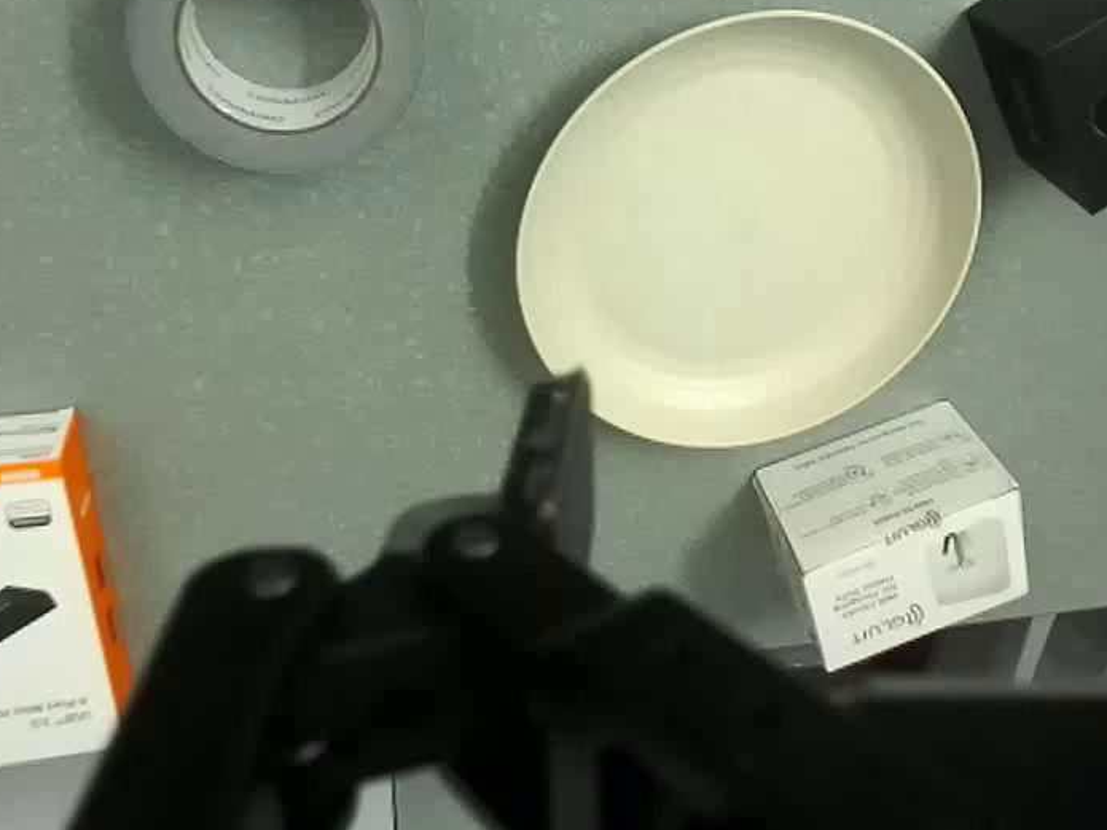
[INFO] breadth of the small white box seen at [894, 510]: 14 cm
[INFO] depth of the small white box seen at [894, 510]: 66 cm
